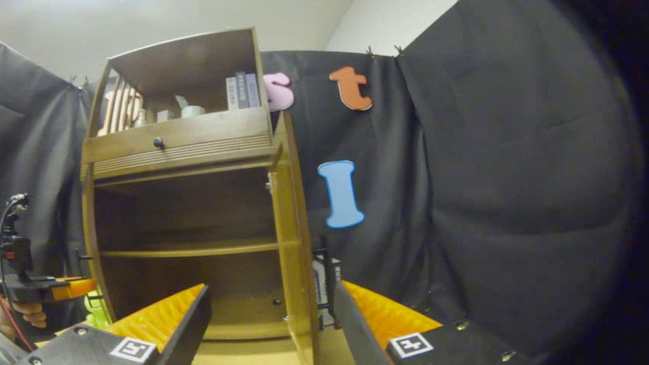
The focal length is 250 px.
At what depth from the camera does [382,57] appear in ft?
3.92

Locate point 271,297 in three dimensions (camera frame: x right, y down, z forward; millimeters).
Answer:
(-183, 501, 818)

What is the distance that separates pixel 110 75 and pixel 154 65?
0.727 ft

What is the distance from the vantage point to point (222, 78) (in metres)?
0.89

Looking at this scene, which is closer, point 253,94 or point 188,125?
point 188,125

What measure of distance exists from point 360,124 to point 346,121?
7.0cm

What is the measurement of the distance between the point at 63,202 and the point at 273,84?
1113 mm

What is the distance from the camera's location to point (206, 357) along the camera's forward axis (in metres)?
0.43

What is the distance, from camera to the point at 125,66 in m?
0.59

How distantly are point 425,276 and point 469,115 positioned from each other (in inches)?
33.10

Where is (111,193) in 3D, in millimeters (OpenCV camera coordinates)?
(-659, 39, 544)

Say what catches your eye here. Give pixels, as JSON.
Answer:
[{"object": "black cloth wall", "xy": [511, 174]}]

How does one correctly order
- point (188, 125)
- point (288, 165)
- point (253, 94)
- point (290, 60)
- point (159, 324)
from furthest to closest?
1. point (290, 60)
2. point (253, 94)
3. point (188, 125)
4. point (288, 165)
5. point (159, 324)

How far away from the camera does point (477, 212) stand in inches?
33.05

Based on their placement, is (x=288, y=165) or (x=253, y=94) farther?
(x=253, y=94)

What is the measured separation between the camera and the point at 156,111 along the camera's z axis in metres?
0.82

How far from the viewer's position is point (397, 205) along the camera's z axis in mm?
1039

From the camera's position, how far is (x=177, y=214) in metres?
0.75
